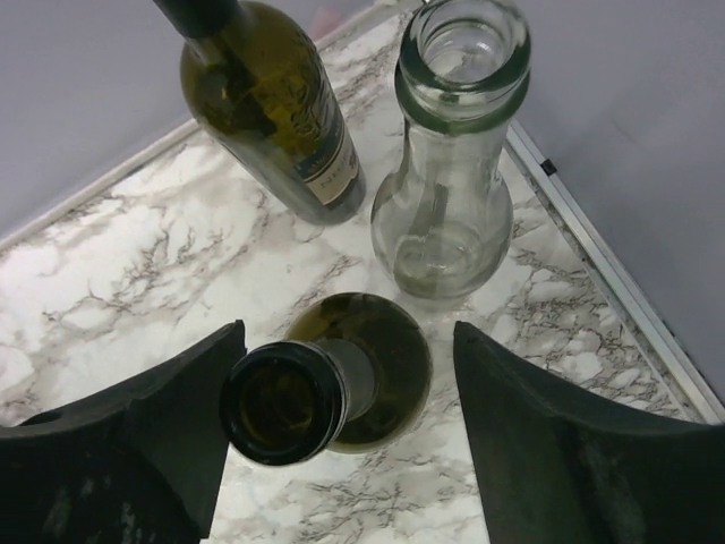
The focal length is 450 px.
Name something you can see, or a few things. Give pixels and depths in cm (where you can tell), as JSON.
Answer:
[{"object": "olive wine bottle", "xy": [273, 113], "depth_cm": 22.2}, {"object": "clear glass bottle", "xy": [453, 170]}, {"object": "upright green wine bottle", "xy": [385, 363], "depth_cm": 19.0}]

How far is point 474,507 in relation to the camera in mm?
359

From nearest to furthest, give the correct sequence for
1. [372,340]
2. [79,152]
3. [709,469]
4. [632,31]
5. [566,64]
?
[709,469] → [372,340] → [632,31] → [566,64] → [79,152]

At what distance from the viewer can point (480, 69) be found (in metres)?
0.097

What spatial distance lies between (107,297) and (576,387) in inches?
17.64

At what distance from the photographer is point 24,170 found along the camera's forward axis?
1.314 ft

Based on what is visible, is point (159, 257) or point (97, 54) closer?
point (97, 54)

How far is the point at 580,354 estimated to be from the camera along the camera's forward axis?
0.364m

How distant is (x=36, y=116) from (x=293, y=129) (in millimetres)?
269

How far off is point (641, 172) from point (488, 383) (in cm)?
27.6

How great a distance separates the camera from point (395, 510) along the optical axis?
0.366m

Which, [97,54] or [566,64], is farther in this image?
[97,54]

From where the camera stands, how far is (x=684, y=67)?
23.0cm

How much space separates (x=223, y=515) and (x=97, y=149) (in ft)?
1.180

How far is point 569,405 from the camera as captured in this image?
0.079 metres

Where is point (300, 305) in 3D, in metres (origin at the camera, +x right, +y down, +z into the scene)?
(-0.059, 0.027, 0.401)

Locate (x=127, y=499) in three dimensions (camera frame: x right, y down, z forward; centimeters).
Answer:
(-4.2, 3.9, 7.7)

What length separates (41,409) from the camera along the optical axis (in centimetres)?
42.0
